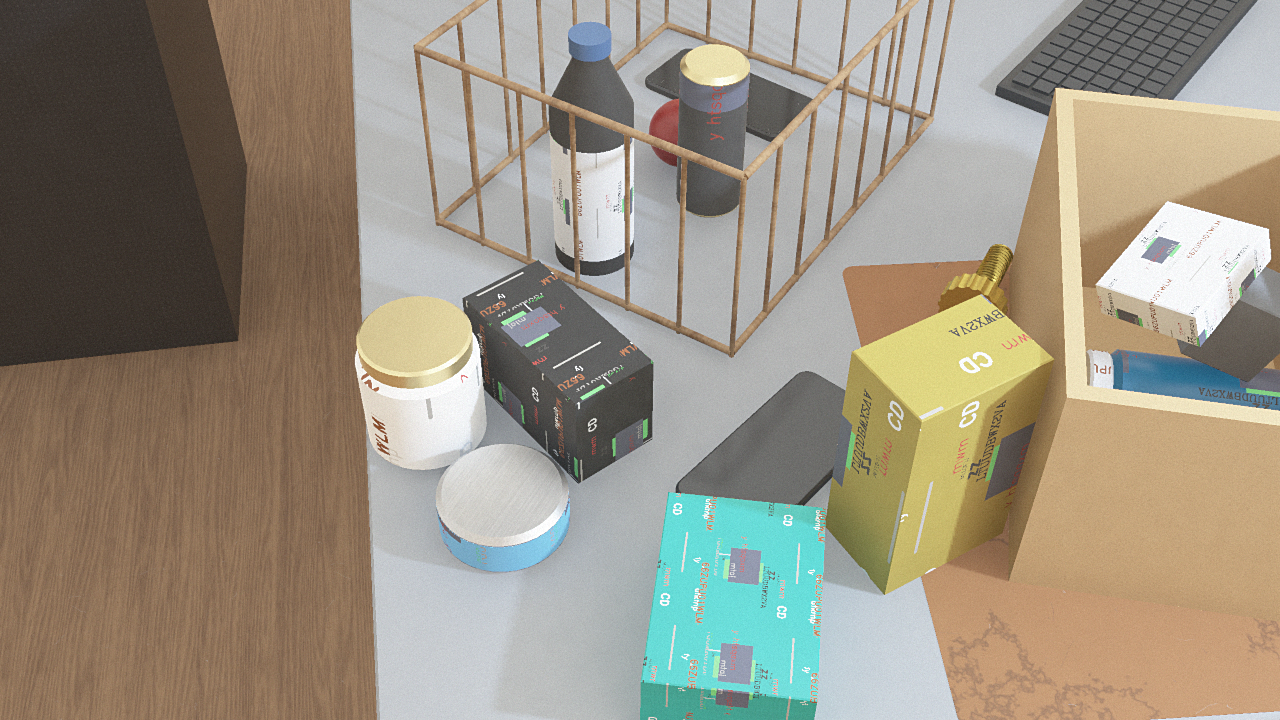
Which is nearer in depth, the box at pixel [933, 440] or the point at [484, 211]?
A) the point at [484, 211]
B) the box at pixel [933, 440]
B
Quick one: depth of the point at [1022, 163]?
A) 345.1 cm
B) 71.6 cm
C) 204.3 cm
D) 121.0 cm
D
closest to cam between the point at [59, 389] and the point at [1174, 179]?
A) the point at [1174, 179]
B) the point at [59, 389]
A
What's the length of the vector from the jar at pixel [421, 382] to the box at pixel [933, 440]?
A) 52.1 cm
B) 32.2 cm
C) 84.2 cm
B
